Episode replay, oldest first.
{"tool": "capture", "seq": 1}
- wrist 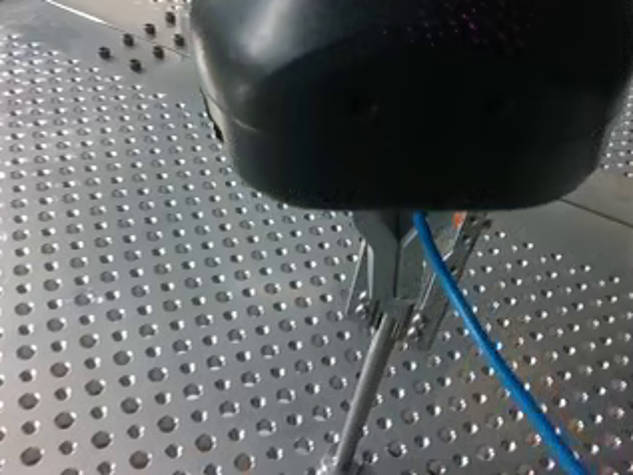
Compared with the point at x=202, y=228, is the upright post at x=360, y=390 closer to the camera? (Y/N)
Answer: Y
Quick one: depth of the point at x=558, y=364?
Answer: The camera is separated from the point at x=558, y=364 by 33.7 centimetres.
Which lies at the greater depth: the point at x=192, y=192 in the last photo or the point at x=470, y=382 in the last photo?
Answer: Between the point at x=192, y=192 in the last photo and the point at x=470, y=382 in the last photo, the greater distance from the camera belongs to the point at x=192, y=192 in the last photo.
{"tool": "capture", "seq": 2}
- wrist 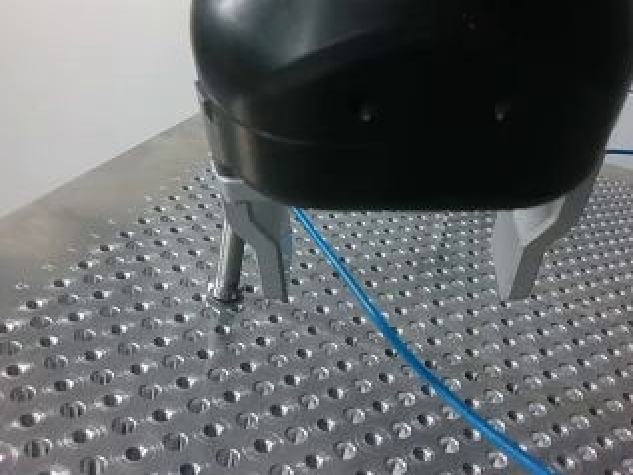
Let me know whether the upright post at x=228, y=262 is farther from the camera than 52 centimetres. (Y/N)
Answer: N
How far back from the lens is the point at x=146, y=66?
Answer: The point at x=146, y=66 lies at roughly 126.7 centimetres from the camera.
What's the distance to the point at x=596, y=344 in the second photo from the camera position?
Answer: The z-distance from the camera to the point at x=596, y=344 in the second photo is 33.3 centimetres.
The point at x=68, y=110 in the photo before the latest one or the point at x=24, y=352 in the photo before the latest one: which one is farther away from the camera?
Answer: Of the point at x=68, y=110 in the photo before the latest one and the point at x=24, y=352 in the photo before the latest one, the more distant from the viewpoint is the point at x=68, y=110 in the photo before the latest one.
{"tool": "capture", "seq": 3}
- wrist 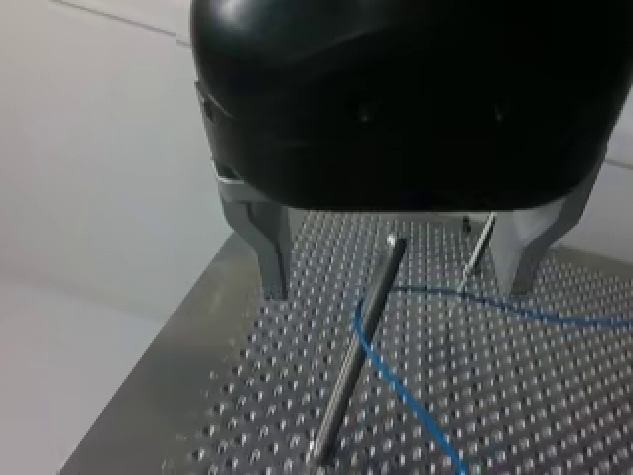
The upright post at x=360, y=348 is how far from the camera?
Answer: The distance between the lens and the upright post at x=360, y=348 is 33.3 centimetres.
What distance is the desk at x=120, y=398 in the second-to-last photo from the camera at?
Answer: The desk at x=120, y=398 in the second-to-last photo lies at roughly 23.7 centimetres from the camera.
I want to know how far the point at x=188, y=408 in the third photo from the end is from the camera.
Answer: The distance between the camera and the point at x=188, y=408 in the third photo from the end comes out to 29.1 centimetres.
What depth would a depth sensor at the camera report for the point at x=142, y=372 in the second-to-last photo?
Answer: The depth at the point at x=142, y=372 in the second-to-last photo is 25.4 centimetres.
